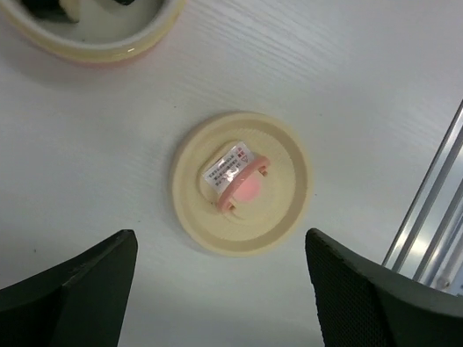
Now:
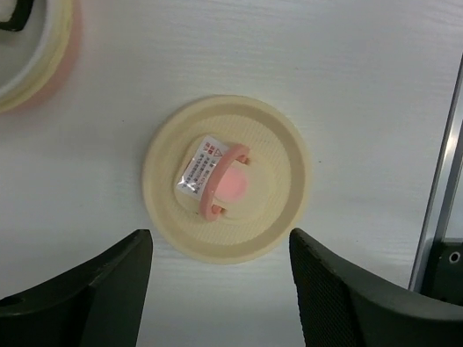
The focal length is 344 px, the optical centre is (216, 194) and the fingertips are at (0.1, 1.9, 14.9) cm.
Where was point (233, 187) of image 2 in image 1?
[247, 190]
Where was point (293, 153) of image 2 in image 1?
[301, 175]
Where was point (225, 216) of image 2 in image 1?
[233, 213]
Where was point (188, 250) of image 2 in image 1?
[197, 236]
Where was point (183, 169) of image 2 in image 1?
[212, 163]
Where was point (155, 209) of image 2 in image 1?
[179, 191]
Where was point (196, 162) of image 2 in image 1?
[226, 160]
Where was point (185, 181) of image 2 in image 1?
[212, 173]
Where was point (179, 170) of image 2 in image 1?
[209, 163]
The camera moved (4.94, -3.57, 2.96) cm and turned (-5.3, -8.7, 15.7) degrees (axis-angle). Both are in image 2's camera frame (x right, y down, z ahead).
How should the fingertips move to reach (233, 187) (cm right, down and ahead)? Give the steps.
Match in image 1: (247, 190)
Lens distortion: small
With the camera's turn undone = (247, 190) rotated by (5.3, 8.7, -15.7) degrees = (294, 142)
Parallax in x = 294 − 233 = 61 px
Pixels from centre = 294 − 216 = 78 px
Depth = (focal length × move right − pixels from centre × move ahead) ÷ parallax = (344 × 4.94 − 78 × 2.96) ÷ 61 = (1699.36 − 230.88) ÷ 61 = 1468.48 ÷ 61 = 24.1 cm
Right of the camera = (x − centre x) × depth ÷ focal length = (233 − 216) × 24.1 ÷ 344 = 1.2 cm
Down from the camera = (y − centre y) × depth ÷ focal length = (187 − 194) × 24.1 ÷ 344 = -0.5 cm
From the fingertips = (right, down, depth) − fingertips = (1.2, -0.5, 24.1) − (0.1, 1.9, 14.9) = (1.1, -2.4, 9.2) cm
Between the fingers? no
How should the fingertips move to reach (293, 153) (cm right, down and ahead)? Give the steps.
Match in image 1: (301, 175)
Lens distortion: small
With the camera's turn undone = (301, 175) rotated by (5.3, 8.7, -15.7) degrees = (346, 110)
Parallax in x = 346 − 293 = 53 px
Pixels from centre = 346 − 216 = 130 px
Depth = (focal length × move right − pixels from centre × move ahead) ÷ parallax = (344 × 4.94 − 130 × 2.96) ÷ 53 = (1699.36 − 384.8) ÷ 53 = 1314.56 ÷ 53 = 24.8 cm
Right of the camera = (x − centre x) × depth ÷ focal length = (293 − 216) × 24.8 ÷ 344 = 5.6 cm
Down from the camera = (y − centre y) × depth ÷ focal length = (153 − 194) × 24.8 ÷ 344 = -3.0 cm
From the fingertips = (right, down, depth) − fingertips = (5.6, -3.0, 24.8) − (0.1, 1.9, 14.9) = (5.5, -4.9, 9.9) cm
Between the fingers? no
